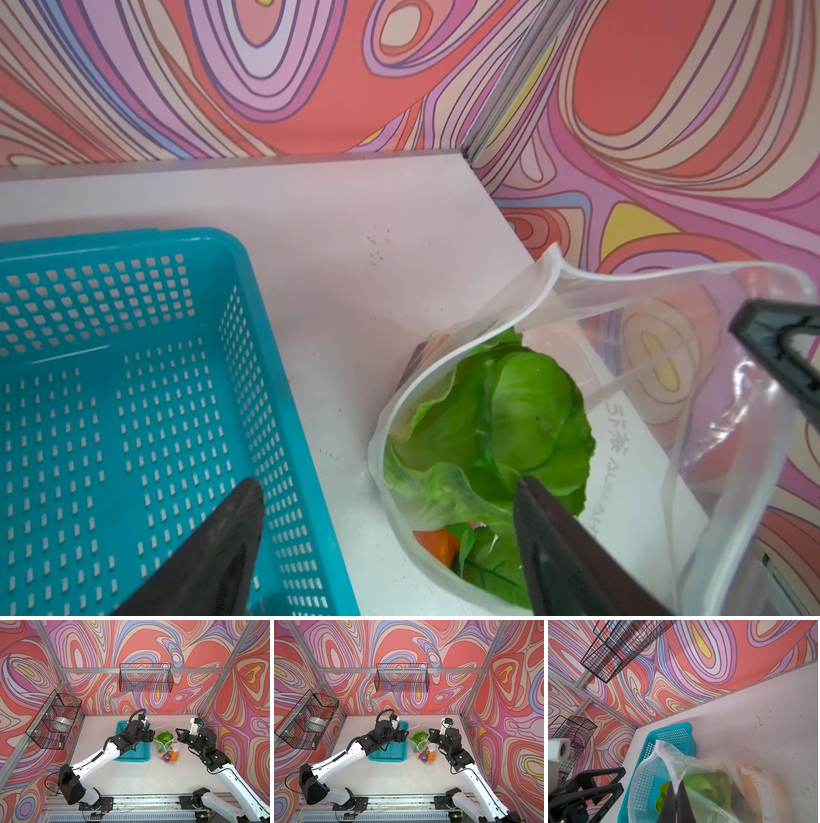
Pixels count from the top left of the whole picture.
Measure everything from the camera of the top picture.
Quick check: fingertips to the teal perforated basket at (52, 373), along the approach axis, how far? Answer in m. 0.186
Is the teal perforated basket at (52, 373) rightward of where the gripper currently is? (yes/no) No
